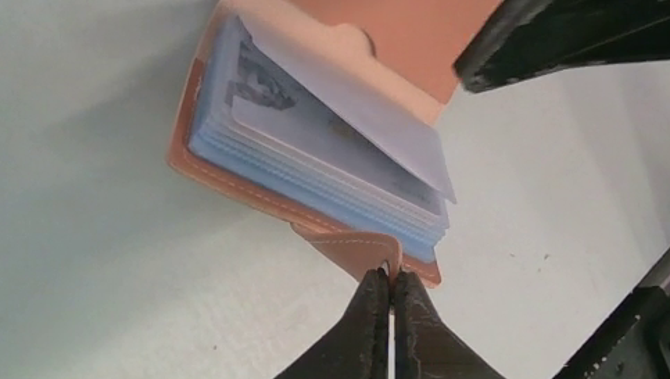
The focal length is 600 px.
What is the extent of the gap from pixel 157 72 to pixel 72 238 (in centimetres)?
6.3

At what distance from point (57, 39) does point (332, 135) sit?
0.09 meters

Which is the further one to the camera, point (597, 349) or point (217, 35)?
point (597, 349)

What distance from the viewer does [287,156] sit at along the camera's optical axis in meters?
0.18

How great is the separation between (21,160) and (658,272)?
343 mm

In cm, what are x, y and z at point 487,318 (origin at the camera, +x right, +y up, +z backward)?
(7.4, -6.2, -27.9)

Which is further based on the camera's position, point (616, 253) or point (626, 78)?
point (626, 78)

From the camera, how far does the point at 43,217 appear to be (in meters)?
0.20

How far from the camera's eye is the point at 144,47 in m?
0.22

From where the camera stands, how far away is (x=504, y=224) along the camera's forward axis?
291 millimetres

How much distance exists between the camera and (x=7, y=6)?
0.648 feet

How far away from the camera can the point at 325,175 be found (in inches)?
7.23

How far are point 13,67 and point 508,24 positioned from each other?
0.15 m

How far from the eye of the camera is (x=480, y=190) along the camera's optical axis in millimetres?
286

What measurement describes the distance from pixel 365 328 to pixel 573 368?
249 millimetres

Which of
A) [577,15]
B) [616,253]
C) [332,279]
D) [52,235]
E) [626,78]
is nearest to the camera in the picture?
[577,15]

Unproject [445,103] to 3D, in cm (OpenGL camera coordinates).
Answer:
(5.0, 3.8, -26.2)

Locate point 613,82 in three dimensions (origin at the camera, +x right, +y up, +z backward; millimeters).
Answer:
(171, 66, -350)

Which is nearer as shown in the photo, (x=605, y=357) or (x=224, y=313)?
(x=224, y=313)

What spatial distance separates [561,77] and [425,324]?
0.26m

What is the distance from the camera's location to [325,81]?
0.22 m

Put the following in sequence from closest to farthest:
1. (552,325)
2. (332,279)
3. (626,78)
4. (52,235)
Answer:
(52,235) → (332,279) → (552,325) → (626,78)

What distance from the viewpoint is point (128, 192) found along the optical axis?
0.681ft
